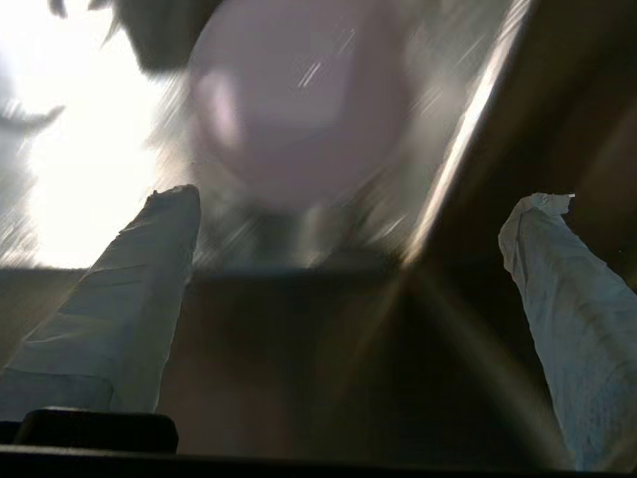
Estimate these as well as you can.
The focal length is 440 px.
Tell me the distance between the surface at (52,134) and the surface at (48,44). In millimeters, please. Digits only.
44
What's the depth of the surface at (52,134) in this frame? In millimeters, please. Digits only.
229
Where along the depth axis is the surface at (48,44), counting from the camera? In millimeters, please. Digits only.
211
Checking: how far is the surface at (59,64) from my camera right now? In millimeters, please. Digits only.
216
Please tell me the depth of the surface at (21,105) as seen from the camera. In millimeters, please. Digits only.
216
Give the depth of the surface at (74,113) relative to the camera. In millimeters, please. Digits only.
230
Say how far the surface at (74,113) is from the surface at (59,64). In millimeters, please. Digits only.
25
